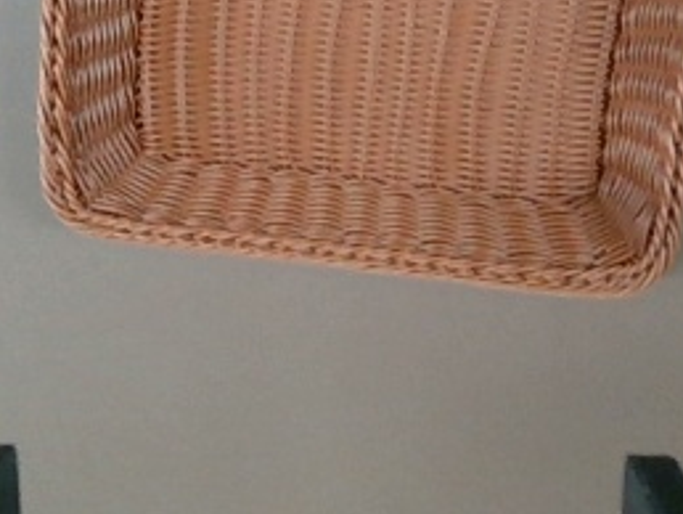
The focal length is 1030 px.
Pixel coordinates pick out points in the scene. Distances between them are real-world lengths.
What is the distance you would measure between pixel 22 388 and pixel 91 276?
0.09 meters

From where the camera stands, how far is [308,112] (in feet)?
1.95

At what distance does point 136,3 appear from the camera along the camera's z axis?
58.3 cm

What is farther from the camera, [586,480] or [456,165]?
[586,480]

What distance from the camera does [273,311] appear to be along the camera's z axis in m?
0.64

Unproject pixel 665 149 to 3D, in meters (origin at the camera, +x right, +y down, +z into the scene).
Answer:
(0.170, -0.056, 0.527)

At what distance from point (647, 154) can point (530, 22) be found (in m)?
0.10

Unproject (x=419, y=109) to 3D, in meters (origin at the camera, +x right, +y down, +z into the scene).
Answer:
(0.045, -0.085, 0.587)

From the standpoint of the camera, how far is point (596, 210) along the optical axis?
1.916ft

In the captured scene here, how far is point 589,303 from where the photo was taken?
2.020 ft

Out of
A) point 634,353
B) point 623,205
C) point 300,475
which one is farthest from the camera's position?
point 300,475

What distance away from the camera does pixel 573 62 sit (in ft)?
1.87

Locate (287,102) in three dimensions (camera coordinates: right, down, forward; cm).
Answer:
(-3.1, -9.1, 59.4)

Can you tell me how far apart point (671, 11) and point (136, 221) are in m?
0.31

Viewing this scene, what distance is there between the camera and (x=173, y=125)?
0.60 meters

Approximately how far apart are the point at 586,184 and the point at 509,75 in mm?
78

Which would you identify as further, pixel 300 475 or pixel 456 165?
pixel 300 475

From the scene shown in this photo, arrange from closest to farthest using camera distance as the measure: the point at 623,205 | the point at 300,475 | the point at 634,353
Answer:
1. the point at 623,205
2. the point at 634,353
3. the point at 300,475

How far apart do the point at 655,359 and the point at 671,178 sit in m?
0.14

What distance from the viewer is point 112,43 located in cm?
57.5

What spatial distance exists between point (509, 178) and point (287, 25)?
0.16 metres

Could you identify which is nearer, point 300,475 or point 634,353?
point 634,353

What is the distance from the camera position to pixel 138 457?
674 millimetres
